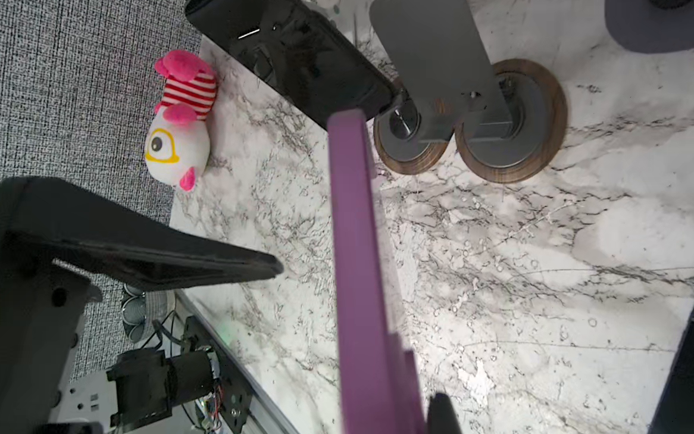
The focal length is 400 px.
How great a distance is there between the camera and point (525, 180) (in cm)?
29.6

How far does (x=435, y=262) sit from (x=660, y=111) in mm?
203

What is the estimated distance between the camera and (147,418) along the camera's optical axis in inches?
23.12

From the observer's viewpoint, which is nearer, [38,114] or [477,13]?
[477,13]

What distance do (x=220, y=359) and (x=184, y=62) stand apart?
1.342 ft

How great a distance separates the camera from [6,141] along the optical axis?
67.1 cm

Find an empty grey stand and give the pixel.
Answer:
(435, 47)

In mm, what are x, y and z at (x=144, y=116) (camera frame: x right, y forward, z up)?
(-362, 773, 175)

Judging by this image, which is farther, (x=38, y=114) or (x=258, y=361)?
(x=38, y=114)

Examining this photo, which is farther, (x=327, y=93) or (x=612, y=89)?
(x=327, y=93)

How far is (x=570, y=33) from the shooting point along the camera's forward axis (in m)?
0.271

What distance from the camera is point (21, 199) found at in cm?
13.9

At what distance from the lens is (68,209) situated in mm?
141

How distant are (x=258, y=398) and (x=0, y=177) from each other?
51.3 centimetres

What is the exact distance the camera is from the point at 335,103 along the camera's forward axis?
0.322 m

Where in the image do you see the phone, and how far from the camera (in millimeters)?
[360,283], 62 millimeters

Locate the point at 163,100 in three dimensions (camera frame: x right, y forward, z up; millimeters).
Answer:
(-269, 632, 166)

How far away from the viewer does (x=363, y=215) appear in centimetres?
6.8

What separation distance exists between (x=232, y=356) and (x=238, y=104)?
34.8 cm
